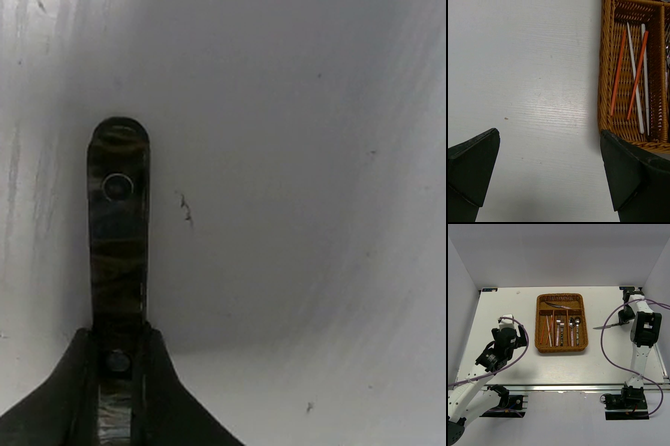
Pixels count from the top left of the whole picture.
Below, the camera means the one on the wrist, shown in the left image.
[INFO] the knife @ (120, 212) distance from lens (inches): 4.8
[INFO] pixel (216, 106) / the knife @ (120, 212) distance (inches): 1.1
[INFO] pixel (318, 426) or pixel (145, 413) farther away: pixel (318, 426)
